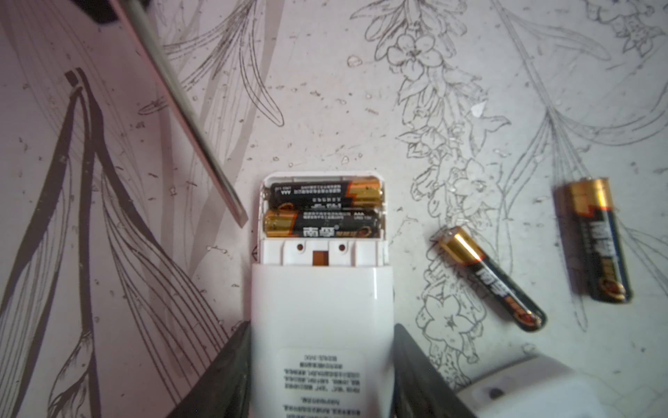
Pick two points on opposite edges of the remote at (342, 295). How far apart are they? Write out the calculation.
Physical size ≈ 5.3 cm
Edges: (251, 295), (394, 295)
Size in the image = 394 - 251 = 143 px
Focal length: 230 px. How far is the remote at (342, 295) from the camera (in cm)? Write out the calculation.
Distance = focal length × physical size / size in the image = 230 × 5.3 / 143 = 8.5 cm
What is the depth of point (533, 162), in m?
0.098
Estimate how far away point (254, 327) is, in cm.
8.7
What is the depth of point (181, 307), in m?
0.106
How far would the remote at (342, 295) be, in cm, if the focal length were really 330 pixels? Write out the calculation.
Distance = focal length × physical size / size in the image = 330 × 5.3 / 143 = 12.2 cm
